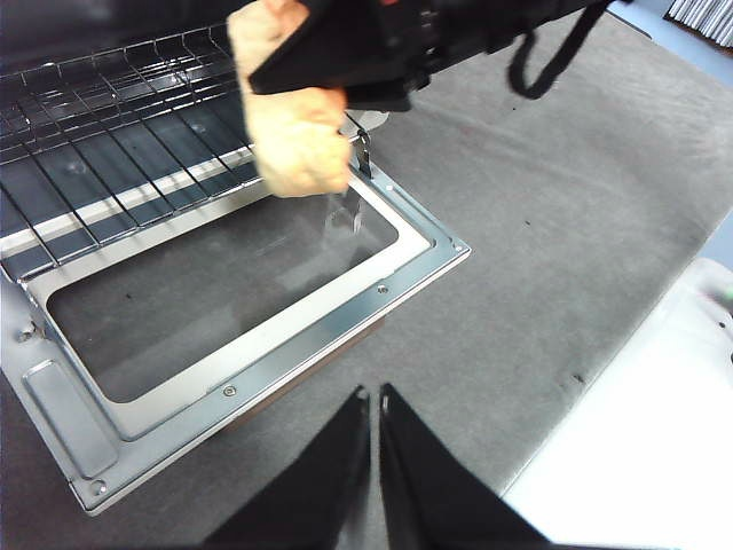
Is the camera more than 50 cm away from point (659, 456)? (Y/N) N
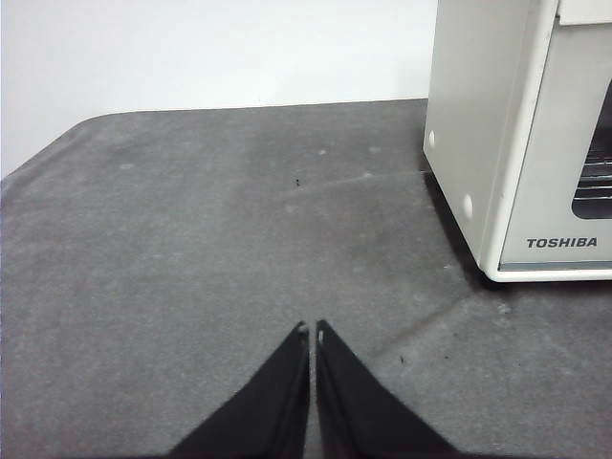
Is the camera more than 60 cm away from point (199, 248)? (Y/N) N
